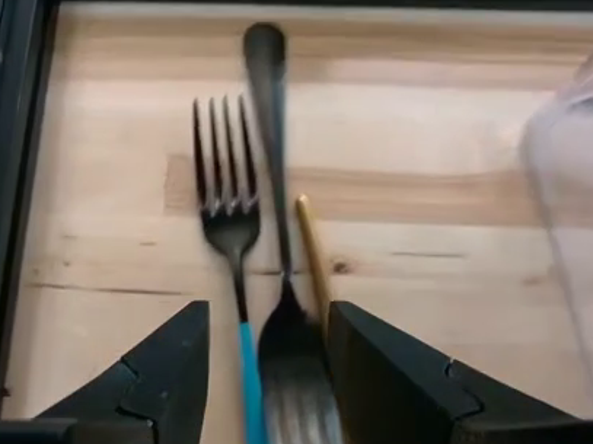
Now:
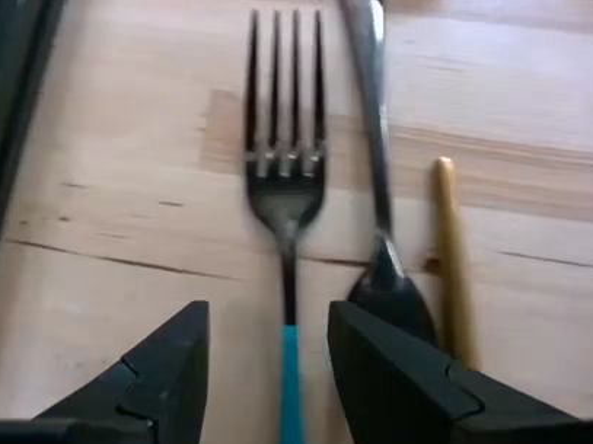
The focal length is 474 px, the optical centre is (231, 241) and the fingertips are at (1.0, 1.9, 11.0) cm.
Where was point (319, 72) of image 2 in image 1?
[246, 137]
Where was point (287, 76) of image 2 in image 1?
[224, 145]
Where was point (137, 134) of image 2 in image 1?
[115, 193]
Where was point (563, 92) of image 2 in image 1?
[420, 132]
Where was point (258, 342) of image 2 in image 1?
[222, 345]
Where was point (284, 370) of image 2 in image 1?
[243, 364]
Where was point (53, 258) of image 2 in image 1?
[61, 294]
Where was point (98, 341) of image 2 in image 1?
[102, 356]
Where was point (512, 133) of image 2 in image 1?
[385, 165]
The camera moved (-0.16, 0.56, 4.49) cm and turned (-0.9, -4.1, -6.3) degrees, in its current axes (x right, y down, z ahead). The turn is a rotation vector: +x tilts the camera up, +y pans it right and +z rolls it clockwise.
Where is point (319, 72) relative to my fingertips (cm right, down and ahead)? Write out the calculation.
Same point in image 1: (246, 137)
Lens distortion: small
With the camera's turn undone = (246, 137) rotated by (0.9, 4.1, 6.3) degrees = (292, 133)
Disparity in y = 133 − 72 = 61 px
Pixels from centre = 133 − 241 = -108 px
Depth = (focal length × move down − pixels from centre × move ahead) ÷ disparity = (474 × 0.56 − (-108) × 4.49) ÷ 61 = (265.44 − (-484.92)) ÷ 61 = 750.36 ÷ 61 = 12.3 cm
Right of the camera = (x − centre x) × depth ÷ focal length = (319 − 231) × 12.3 ÷ 474 = 2.3 cm
Down from the camera = (y − centre y) × depth ÷ focal length = (72 − 241) × 12.3 ÷ 474 = -4.4 cm
Offset = (right, down, depth) − fingertips = (2.3, -4.4, 12.3) − (1.0, 1.9, 11.0) = (1.3, -6.3, 1.3) cm
Between the fingers? no
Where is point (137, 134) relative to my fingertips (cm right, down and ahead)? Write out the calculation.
Same point in image 1: (115, 193)
Lens distortion: small
With the camera's turn undone = (115, 193) rotated by (0.9, 4.1, 6.3) degrees = (156, 176)
Disparity in y = 176 − 134 = 42 px
Pixels from centre = 176 − 241 = -65 px
Depth = (focal length × move down − pixels from centre × move ahead) ÷ disparity = (474 × 0.56 − (-65) × 4.49) ÷ 42 = (265.44 − (-291.85)) ÷ 42 = 557.29 ÷ 42 = 13.3 cm
Right of the camera = (x − centre x) × depth ÷ focal length = (137 − 231) × 13.3 ÷ 474 = -2.6 cm
Down from the camera = (y − centre y) × depth ÷ focal length = (134 − 241) × 13.3 ÷ 474 = -3.0 cm
Offset = (right, down, depth) − fingertips = (-2.6, -3.0, 13.3) − (1.0, 1.9, 11.0) = (-3.6, -4.9, 2.3) cm
Between the fingers? no
